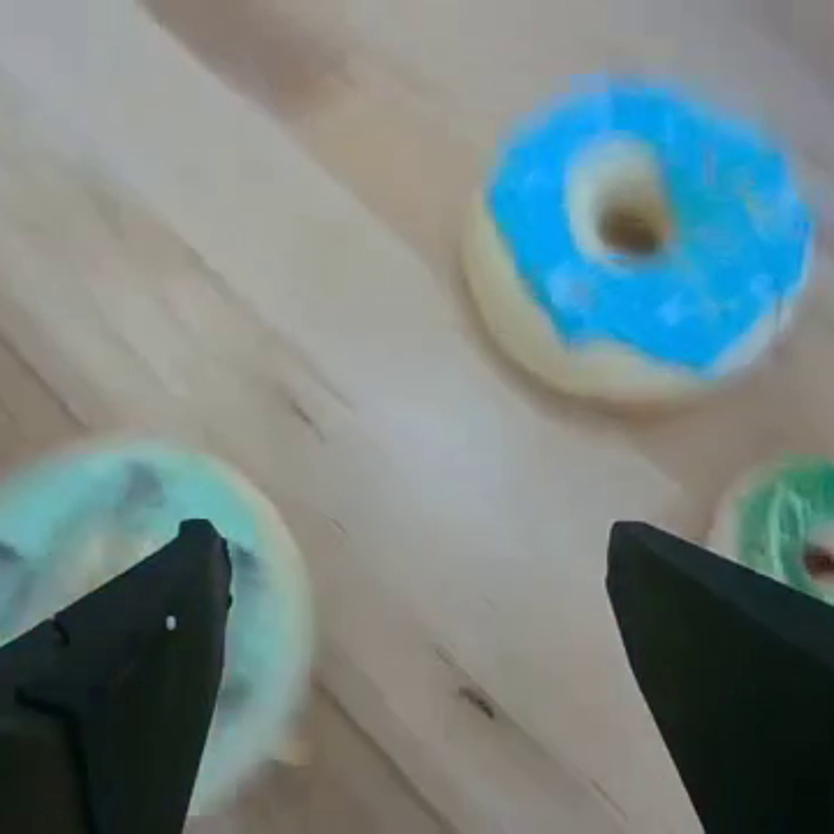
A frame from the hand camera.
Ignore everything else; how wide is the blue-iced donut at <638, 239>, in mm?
Roughly 77 mm.
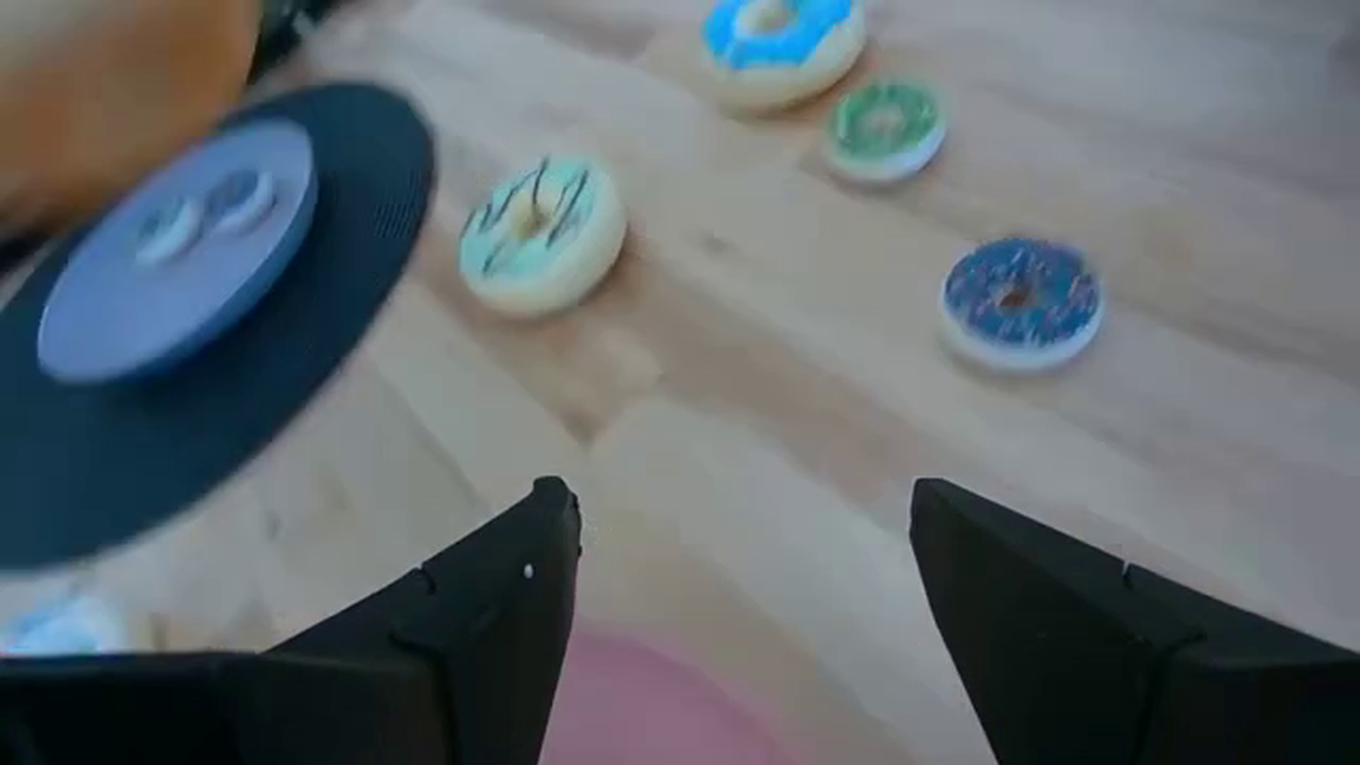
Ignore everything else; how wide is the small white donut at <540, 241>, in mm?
Roughly 78 mm.
